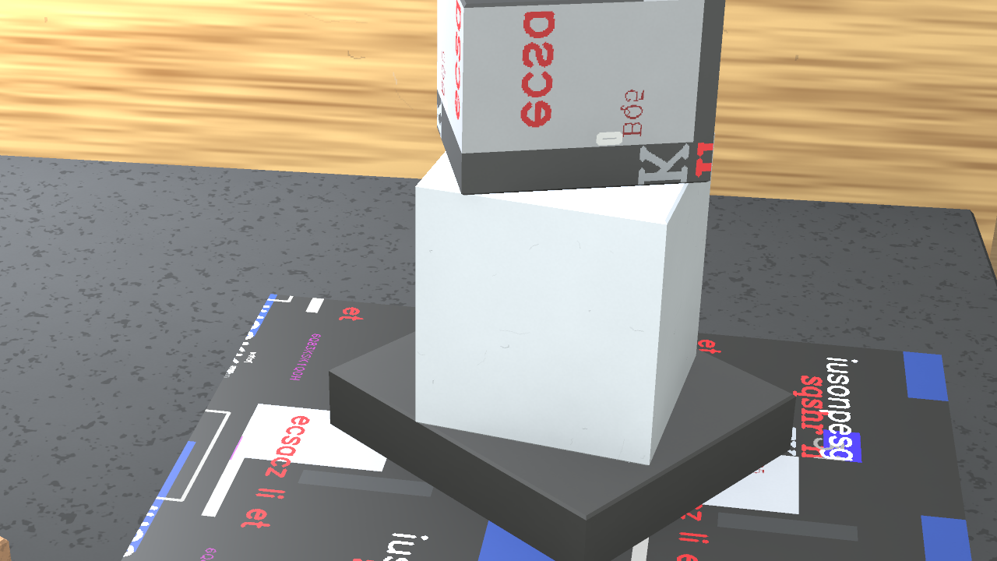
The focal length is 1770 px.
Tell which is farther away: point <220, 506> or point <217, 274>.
point <217, 274>

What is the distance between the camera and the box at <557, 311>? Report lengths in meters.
The camera is 0.488 metres from the box at <557, 311>.

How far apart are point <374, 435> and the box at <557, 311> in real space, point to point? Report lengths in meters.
It comes to 0.085 metres.

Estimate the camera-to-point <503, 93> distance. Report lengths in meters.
Estimated at 0.465 metres.

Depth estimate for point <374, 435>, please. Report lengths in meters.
Depth: 0.541 metres.

